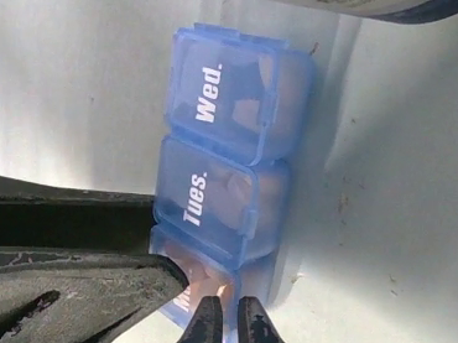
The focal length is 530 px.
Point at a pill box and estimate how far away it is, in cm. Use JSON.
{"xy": [243, 78], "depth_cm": 13.2}
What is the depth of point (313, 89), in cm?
14.0
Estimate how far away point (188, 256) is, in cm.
15.5
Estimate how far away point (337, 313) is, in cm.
14.8
